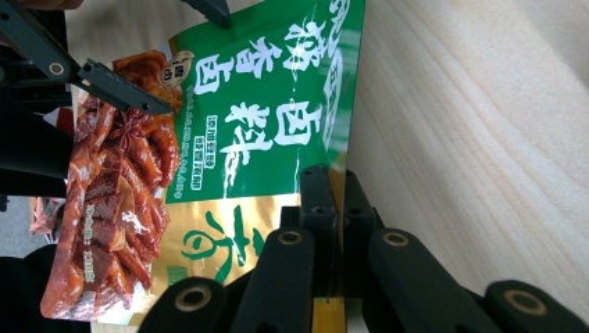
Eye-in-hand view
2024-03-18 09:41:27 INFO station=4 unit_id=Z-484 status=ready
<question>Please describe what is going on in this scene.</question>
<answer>Black gripper fingers are positioned at a printed food packet over a pale wood-grain surface. The packet has large Chinese characters and a picture of glossy, reddish-brown cooked food. More black mechanical parts can be seen at the upper left.</answer>
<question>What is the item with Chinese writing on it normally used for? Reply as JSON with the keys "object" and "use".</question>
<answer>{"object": "packet of braising seasoning", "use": "flavouring braised or stewed food"}</answer>
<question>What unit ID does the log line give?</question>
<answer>The unit ID in the log line is Z-484.</answer>
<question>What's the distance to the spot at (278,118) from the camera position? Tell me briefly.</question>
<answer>It's 13.5 cm away.</answer>
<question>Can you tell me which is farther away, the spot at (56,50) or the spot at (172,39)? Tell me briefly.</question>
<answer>The spot at (172,39), I'd say.</answer>
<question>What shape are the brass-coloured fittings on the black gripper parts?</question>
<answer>They are round, like small rings.</answer>
